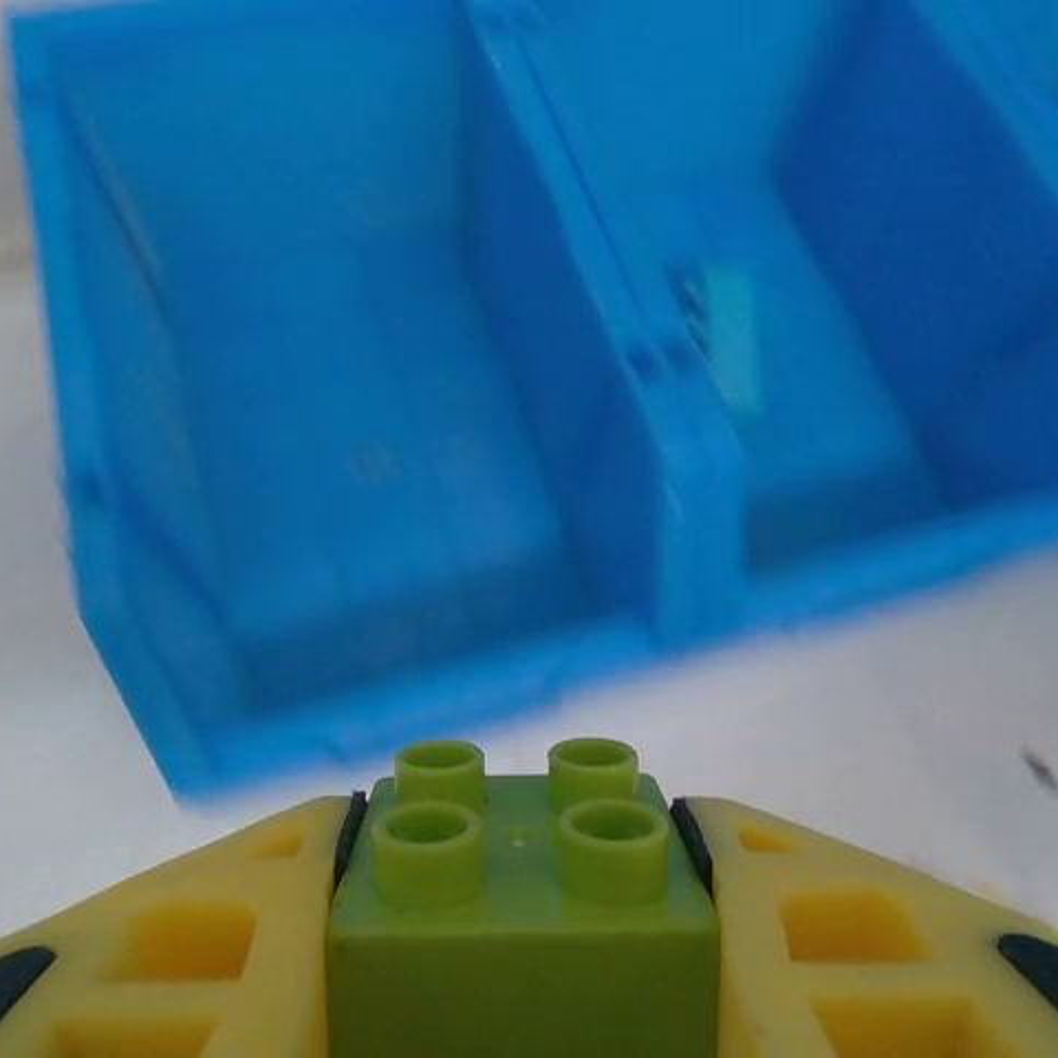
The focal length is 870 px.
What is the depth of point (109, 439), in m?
0.214
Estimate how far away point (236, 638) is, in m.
0.298
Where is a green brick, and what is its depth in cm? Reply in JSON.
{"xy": [468, 957], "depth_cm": 6.6}
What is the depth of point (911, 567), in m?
0.269
